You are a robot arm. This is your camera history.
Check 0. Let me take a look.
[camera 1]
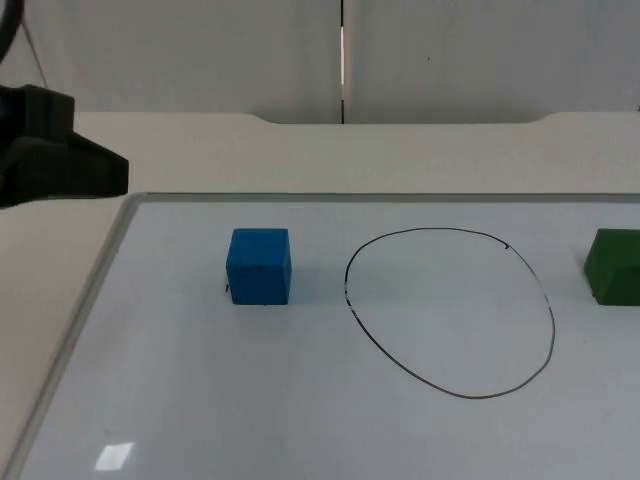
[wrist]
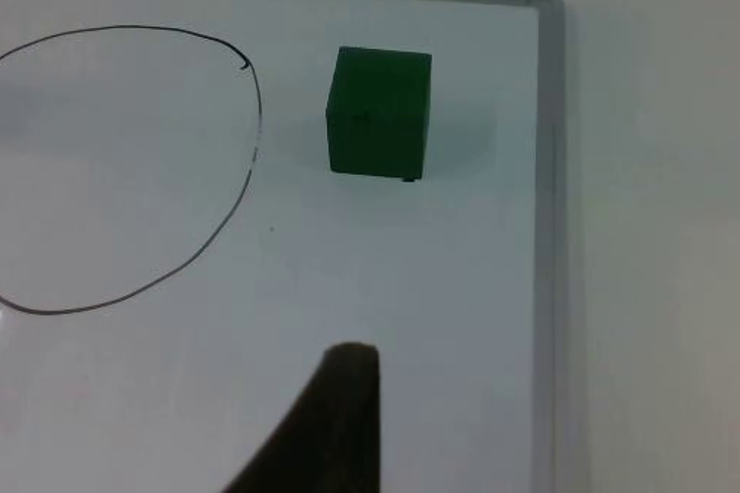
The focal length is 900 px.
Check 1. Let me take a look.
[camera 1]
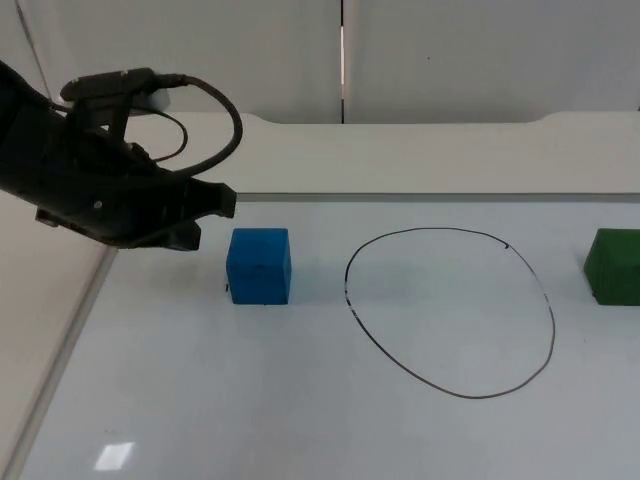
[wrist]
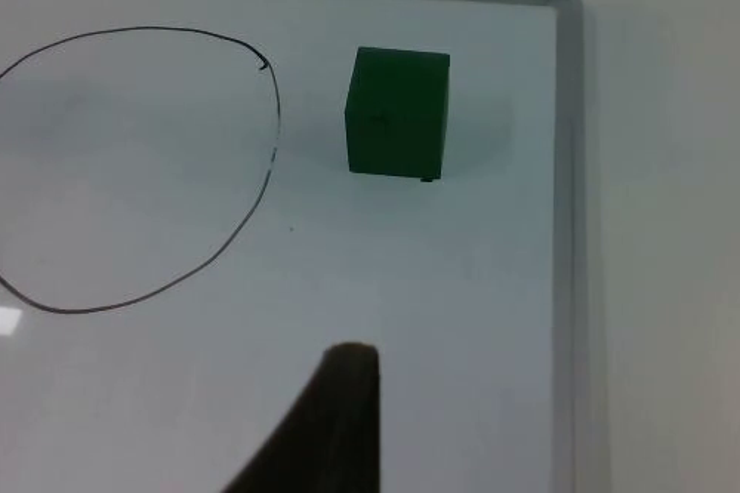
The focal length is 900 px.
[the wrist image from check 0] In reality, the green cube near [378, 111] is 5.1 cm wide.
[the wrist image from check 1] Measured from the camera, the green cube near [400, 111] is 44.8 cm away.
